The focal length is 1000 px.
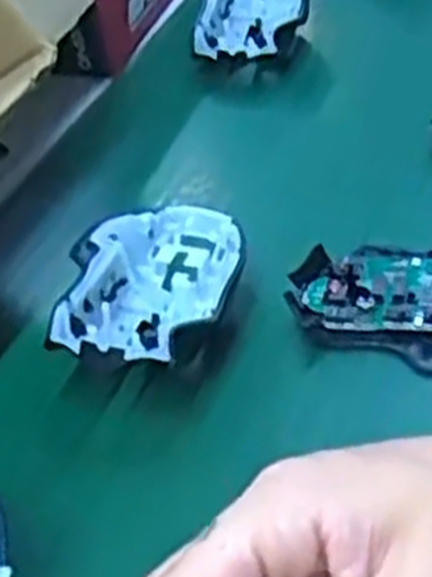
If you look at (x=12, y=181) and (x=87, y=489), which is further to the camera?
(x=12, y=181)

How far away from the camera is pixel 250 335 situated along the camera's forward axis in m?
0.452

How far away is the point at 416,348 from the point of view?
42.5cm

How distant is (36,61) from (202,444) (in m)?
0.178

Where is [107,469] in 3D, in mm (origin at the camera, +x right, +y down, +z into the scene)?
(-46, 77, 429)

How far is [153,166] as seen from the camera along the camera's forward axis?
0.614 m

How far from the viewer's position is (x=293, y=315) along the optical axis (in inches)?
17.52

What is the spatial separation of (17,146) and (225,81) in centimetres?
13.1

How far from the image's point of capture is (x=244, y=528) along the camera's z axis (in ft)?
0.798

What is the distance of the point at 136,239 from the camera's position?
479 mm

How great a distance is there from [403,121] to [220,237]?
20.6cm

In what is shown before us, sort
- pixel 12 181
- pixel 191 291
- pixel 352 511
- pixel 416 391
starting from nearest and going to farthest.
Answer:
pixel 352 511
pixel 416 391
pixel 191 291
pixel 12 181

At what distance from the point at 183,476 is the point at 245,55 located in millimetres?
284

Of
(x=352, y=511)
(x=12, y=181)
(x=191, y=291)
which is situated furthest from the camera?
(x=12, y=181)

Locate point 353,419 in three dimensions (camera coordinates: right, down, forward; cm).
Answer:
(5.9, 5.6, 42.3)

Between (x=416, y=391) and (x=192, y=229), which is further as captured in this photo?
(x=192, y=229)

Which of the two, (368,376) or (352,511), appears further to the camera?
(368,376)

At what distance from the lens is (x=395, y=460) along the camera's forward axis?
0.804ft

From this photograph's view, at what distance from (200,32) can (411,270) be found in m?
0.242

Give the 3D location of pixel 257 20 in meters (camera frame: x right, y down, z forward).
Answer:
(0.027, -0.174, 0.651)

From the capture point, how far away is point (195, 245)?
0.477 metres

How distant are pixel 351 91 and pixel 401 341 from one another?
263mm

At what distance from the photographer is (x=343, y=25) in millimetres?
662
